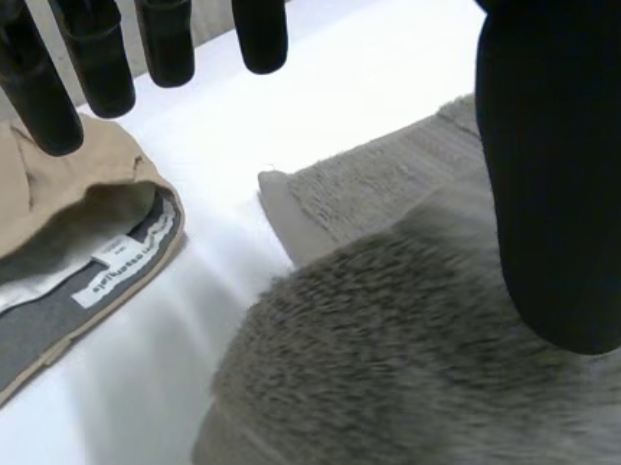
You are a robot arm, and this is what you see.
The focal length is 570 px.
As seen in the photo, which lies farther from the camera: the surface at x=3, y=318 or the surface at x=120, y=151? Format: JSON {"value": "surface at x=120, y=151"}
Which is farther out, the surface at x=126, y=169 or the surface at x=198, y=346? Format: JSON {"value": "surface at x=126, y=169"}
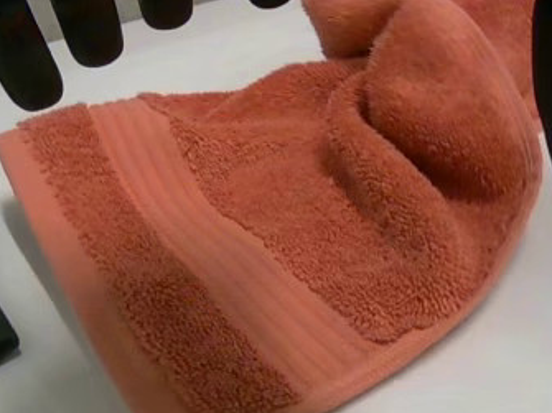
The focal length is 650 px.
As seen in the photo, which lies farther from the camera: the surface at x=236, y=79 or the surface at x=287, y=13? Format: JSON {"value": "surface at x=287, y=13"}
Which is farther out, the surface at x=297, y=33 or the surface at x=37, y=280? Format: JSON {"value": "surface at x=297, y=33"}
